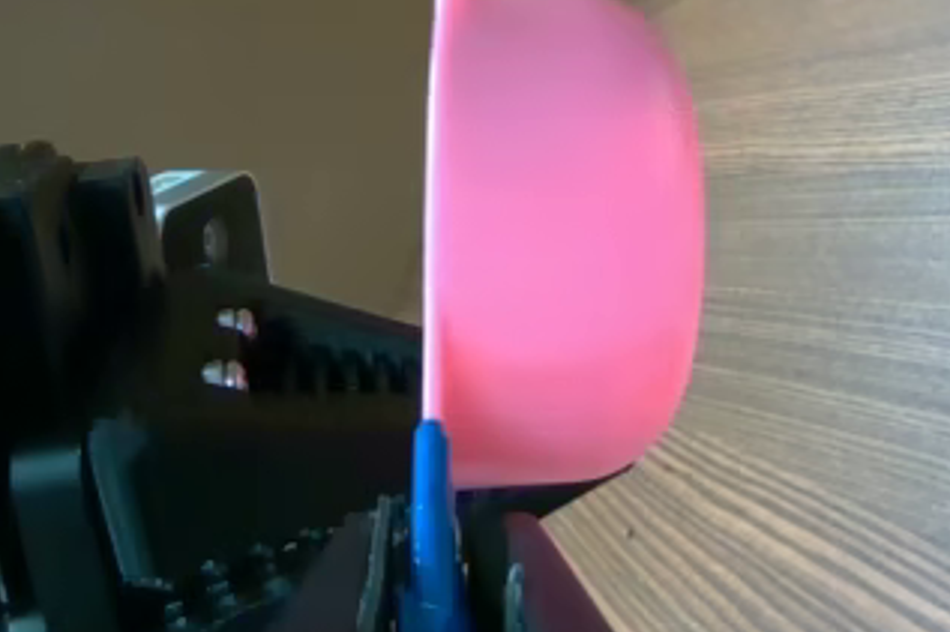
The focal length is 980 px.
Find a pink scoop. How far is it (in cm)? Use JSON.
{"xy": [561, 127], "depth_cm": 11.1}
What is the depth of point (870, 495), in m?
0.31
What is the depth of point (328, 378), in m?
0.16
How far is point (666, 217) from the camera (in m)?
0.11
